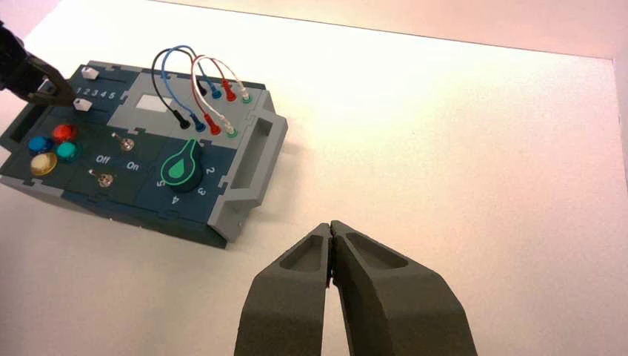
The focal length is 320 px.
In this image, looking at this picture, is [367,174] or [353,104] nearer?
[367,174]

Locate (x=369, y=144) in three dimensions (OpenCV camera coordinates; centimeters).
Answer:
(9.1, -5.4, 48.1)

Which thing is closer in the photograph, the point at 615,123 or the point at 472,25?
the point at 615,123

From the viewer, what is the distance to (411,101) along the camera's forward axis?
20.05 inches

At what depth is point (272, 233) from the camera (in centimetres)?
43.0

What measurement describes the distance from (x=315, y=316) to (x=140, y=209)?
1.177ft

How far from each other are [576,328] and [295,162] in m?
0.393

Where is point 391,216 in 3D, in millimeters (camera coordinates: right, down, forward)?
(111, 49, 426)

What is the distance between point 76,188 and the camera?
1.271 ft

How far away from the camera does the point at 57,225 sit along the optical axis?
1.524 feet

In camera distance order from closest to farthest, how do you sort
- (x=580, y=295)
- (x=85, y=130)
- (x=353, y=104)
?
(x=580, y=295) → (x=85, y=130) → (x=353, y=104)

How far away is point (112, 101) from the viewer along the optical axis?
44.7 cm

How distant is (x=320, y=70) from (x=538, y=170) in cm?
37.0

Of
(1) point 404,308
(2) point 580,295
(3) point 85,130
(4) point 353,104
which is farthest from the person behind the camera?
(4) point 353,104

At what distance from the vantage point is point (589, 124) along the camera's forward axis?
0.462 m

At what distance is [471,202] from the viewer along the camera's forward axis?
1.391 feet

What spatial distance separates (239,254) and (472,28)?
0.529m

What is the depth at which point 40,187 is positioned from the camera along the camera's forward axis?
0.394 meters

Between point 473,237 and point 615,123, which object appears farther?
point 615,123

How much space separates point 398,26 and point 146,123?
460mm

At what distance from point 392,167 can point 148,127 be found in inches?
13.54

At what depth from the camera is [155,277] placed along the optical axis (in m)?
0.416

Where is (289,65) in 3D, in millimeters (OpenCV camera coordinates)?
(-35, -207, 569)
